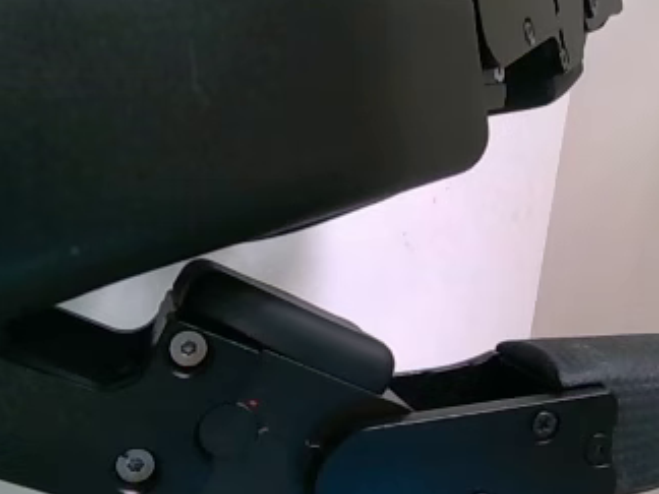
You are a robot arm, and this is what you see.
<question>Based on this photo, what's the distance between the spot at (x=582, y=181) and the spot at (x=566, y=159), in inches?</question>
<answer>0.8 inches</answer>
<question>What distance separates the spot at (x=566, y=159) from the camera?
1) 39.6 inches 2) 24.2 inches</question>
<answer>2</answer>
<question>Can you tell how far the spot at (x=346, y=230) is from the camera?
1) 7.3 inches 2) 3.1 inches 3) 11.1 inches 4) 4.7 inches</question>
<answer>3</answer>
